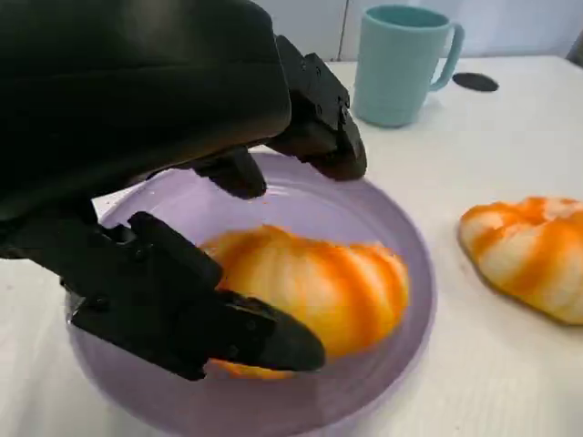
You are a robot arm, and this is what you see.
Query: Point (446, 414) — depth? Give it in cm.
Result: 17.2 cm.
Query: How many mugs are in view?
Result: One mug
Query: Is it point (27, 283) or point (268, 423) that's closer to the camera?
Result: Point (268, 423).
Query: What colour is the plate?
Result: The plate is light purple.
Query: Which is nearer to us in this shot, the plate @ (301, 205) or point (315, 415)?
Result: Point (315, 415).
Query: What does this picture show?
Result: A black gripper reaches over a plate holding a striped bread-like item, with a similar item and a mug nearby on a white surface.
